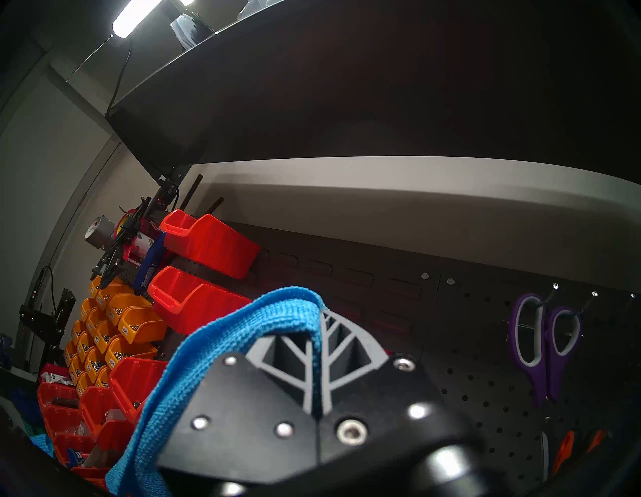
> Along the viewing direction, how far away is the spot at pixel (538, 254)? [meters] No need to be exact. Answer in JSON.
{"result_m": 0.38}
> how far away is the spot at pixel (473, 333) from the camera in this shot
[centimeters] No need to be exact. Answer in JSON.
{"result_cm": 28}
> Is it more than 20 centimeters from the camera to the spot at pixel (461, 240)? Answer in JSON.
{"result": true}
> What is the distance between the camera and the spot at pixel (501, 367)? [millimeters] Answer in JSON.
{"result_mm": 253}
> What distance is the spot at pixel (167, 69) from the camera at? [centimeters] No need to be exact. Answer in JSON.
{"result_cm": 41}
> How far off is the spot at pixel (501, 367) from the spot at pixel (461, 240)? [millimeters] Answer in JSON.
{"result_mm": 260}
